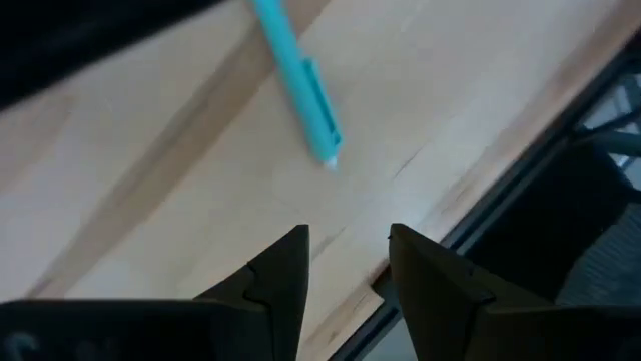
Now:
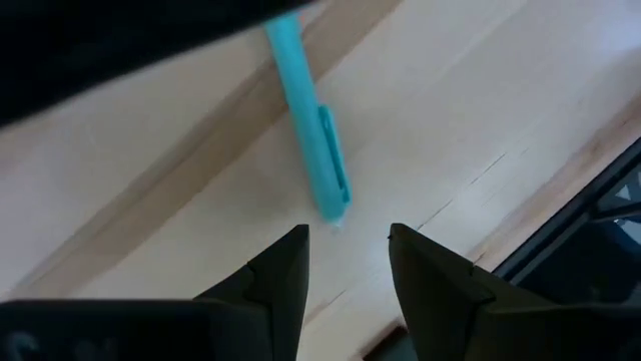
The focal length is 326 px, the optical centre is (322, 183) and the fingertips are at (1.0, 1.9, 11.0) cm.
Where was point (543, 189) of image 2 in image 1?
[517, 120]
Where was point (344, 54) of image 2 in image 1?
[317, 13]
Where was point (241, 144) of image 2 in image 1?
[242, 99]
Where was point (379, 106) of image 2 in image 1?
[356, 57]
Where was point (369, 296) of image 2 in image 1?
[367, 232]
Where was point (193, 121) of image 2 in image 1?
[199, 82]
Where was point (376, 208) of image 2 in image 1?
[365, 147]
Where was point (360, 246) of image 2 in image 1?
[354, 183]
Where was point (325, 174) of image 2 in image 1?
[315, 122]
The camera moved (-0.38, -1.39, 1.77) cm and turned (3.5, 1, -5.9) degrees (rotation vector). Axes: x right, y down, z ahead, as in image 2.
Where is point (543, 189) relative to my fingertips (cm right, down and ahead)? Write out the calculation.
Same point in image 1: (517, 120)
Lens distortion: small
Corrected for the turn = (517, 120) rotated by (-3.5, -1, 5.9) degrees = (512, 161)
Disparity in x = 512 − 543 = -31 px
Pixels from centre = 512 − 322 = 190 px
Depth = (focal length × move right − pixels from centre × move ahead) / disparity = (326 × (-0.38) − 190 × 1.77) / (-31) = (-123.88 − 336.3) / (-31) = -460.18 / (-31) = 14.8 cm
Right of the camera ≈ 10.2 cm
Down from the camera ≈ 0.2 cm
From the fingertips = (right, down, depth) − fingertips = (10.2, 0.2, 14.8) − (1.0, 1.9, 11.0) = (9.2, -1.7, 3.8) cm
Between the fingers? no
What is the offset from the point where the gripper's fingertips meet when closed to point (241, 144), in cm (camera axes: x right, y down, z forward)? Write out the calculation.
Same point in image 1: (242, 99)
Lens distortion: small
Corrected for the turn = (242, 99) rotated by (-3.5, -1, 5.9) degrees = (245, 112)
Disparity in y = 112 − 144 = -32 px
Pixels from centre = 112 − 183 = -71 px
Depth = (focal length × move down − pixels from centre × move ahead) / disparity = (326 × (-1.39) − (-71) × 1.77) / (-32) = (-453.14 − (-125.67)) / (-32) = -327.47 / (-32) = 10.2 cm
Right of the camera = (x − centre x) × depth / focal length = (241 − 322) × 10.2 / 326 = -2.5 cm
Down from the camera = (y − centre y) × depth / focal length = (144 − 183) × 10.2 / 326 = -1.2 cm
From the fingertips = (right, down, depth) − fingertips = (-2.5, -1.2, 10.2) − (1.0, 1.9, 11.0) = (-3.5, -3.1, -0.8) cm
Between the fingers? no
